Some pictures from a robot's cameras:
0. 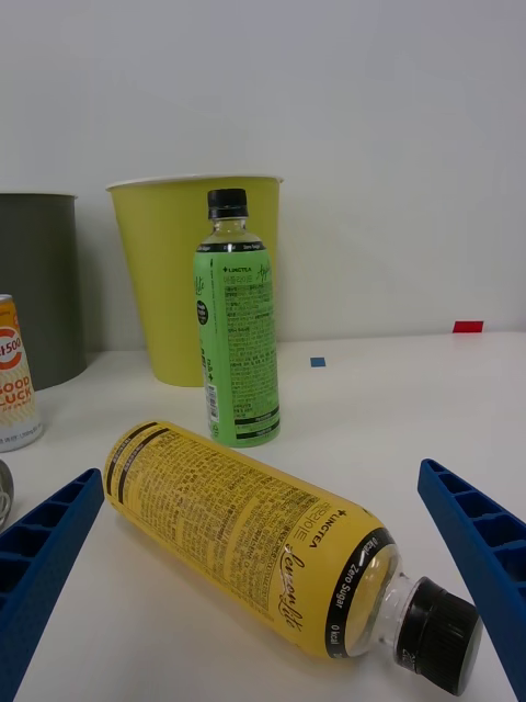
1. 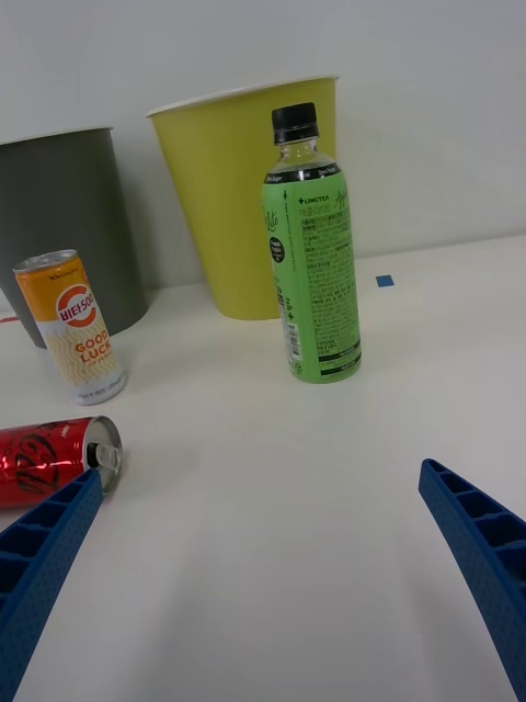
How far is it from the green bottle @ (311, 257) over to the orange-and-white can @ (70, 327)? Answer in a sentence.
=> In the real scene, the green bottle @ (311, 257) and the orange-and-white can @ (70, 327) are separated by 0.210 meters, point to point.
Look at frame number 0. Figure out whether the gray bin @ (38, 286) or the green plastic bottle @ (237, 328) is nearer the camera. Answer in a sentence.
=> Depth-wise, of the green plastic bottle @ (237, 328) and the gray bin @ (38, 286), the nearer is the green plastic bottle.
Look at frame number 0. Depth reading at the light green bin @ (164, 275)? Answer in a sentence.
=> The distance from the camera to the light green bin @ (164, 275) is 0.464 meters.
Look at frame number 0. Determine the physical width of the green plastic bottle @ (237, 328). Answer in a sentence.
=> The green plastic bottle @ (237, 328) is roughly 0.060 meters across.
